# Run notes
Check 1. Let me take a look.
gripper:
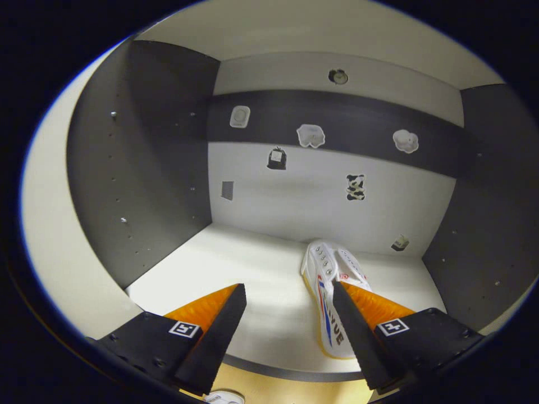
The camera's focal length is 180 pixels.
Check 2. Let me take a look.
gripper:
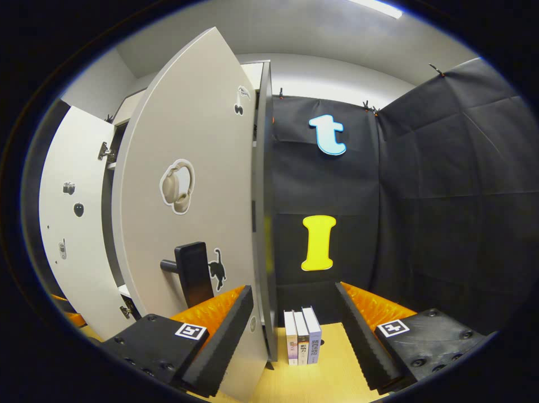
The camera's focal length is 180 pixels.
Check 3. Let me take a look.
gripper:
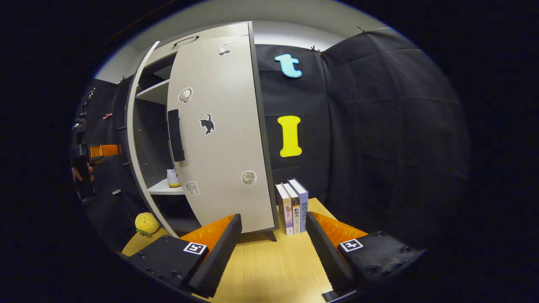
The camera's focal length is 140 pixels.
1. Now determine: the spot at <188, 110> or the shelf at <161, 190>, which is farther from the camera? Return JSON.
{"estimate": "shelf at <161, 190>"}
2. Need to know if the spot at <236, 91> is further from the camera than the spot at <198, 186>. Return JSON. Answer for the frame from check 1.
{"estimate": false}
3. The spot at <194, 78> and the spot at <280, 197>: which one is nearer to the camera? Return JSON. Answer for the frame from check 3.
{"estimate": "spot at <194, 78>"}
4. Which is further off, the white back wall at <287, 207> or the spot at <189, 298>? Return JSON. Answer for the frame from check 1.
{"estimate": "white back wall at <287, 207>"}
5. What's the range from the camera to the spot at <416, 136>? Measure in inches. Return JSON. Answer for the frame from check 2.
{"estimate_in": 23.6}
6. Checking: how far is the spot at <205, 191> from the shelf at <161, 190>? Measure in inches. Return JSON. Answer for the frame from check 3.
{"estimate_in": 8.7}
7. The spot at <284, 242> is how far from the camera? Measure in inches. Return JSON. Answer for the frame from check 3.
{"estimate_in": 18.3}
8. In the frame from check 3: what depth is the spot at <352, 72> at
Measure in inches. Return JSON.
{"estimate_in": 24.6}
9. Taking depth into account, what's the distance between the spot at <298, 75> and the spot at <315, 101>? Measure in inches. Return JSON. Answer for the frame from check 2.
{"estimate_in": 13.1}
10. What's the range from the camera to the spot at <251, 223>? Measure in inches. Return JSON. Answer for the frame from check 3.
{"estimate_in": 15.9}
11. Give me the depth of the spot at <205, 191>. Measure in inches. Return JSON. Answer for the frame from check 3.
{"estimate_in": 13.5}
